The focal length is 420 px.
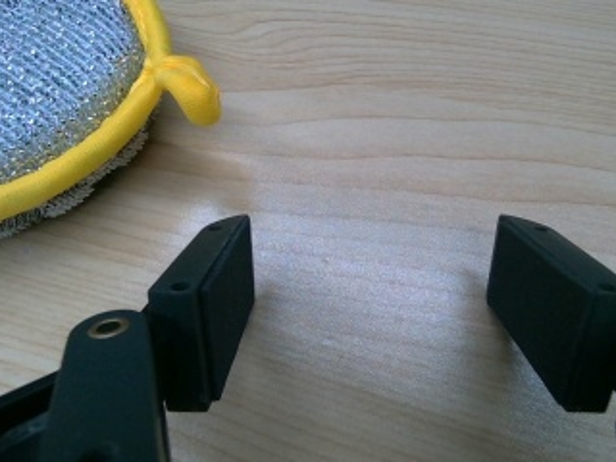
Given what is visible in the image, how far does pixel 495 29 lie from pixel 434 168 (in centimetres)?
7.2

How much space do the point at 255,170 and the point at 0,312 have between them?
79 mm

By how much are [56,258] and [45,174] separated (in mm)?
30

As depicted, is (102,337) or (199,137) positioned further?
(199,137)

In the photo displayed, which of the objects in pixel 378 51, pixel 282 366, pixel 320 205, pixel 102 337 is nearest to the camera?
pixel 102 337

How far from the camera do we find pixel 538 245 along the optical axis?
76mm

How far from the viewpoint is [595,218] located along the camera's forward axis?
117 millimetres

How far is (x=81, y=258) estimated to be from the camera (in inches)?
4.88

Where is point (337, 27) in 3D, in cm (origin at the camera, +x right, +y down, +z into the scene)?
(1.2, -7.9, 16.2)

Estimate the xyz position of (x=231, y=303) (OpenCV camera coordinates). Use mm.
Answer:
(-14, 14, 81)

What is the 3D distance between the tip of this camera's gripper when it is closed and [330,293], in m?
0.015

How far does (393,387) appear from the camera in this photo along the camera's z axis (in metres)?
0.101

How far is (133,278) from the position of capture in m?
0.120

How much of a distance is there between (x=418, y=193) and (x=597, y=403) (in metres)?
0.073

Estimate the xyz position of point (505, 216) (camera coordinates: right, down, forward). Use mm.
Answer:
(43, -3, 88)

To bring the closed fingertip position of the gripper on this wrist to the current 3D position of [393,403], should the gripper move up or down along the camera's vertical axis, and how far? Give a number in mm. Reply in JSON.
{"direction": "down", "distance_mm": 35}

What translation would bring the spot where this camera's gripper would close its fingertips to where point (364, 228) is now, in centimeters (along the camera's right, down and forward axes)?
(0.0, -0.7, 1.0)

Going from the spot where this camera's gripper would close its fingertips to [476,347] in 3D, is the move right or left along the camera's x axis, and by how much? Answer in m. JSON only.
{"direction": "right", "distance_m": 0.026}

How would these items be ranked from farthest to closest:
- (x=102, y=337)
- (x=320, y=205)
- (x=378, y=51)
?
(x=378, y=51) > (x=320, y=205) > (x=102, y=337)

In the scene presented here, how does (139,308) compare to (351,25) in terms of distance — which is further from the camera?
(351,25)

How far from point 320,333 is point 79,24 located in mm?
108

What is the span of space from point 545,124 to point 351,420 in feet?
0.367

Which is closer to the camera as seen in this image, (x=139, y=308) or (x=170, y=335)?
(x=170, y=335)

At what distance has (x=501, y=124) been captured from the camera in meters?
0.135

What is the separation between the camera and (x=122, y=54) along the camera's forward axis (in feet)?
0.392

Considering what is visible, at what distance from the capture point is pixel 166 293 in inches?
2.61

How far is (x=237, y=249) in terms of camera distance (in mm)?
85
